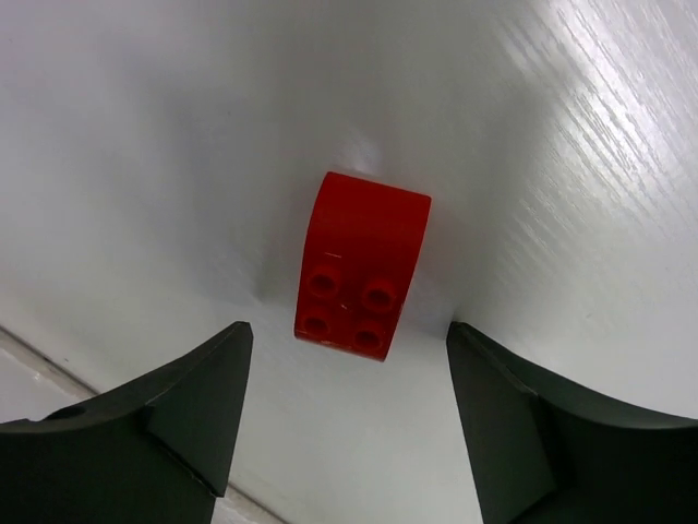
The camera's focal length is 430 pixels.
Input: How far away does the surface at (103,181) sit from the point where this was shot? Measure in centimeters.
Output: about 14.1 cm
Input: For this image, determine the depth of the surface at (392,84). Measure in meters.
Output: about 0.108 m
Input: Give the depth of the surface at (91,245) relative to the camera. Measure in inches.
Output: about 6.2 in
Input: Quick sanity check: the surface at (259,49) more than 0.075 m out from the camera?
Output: yes
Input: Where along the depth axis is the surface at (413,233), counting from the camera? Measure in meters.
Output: about 0.113 m
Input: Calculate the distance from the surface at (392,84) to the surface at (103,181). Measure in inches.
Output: about 3.9 in
